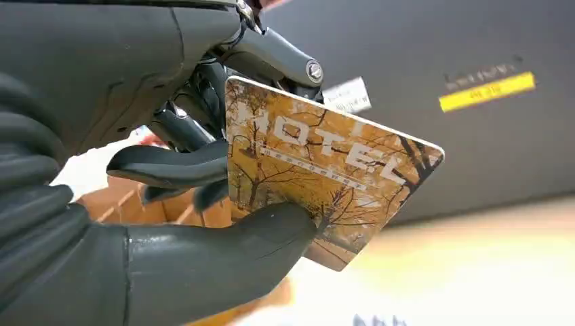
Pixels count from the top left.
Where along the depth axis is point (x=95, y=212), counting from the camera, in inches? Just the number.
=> 12.2
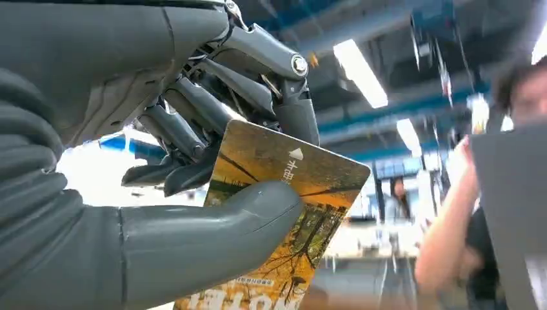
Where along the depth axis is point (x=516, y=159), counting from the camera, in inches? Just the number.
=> 7.7
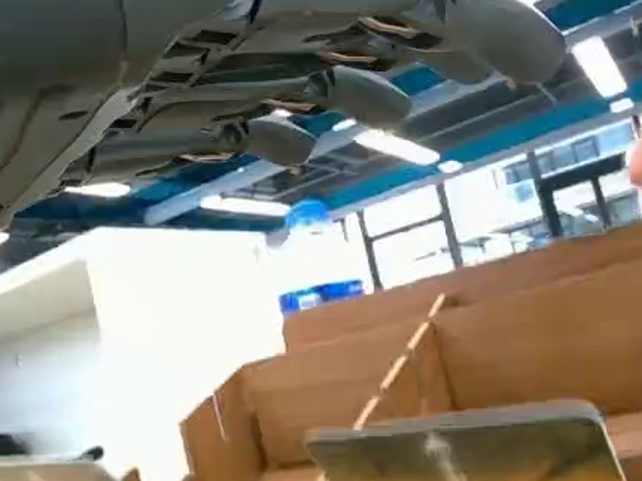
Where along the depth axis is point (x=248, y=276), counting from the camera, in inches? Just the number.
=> 23.2
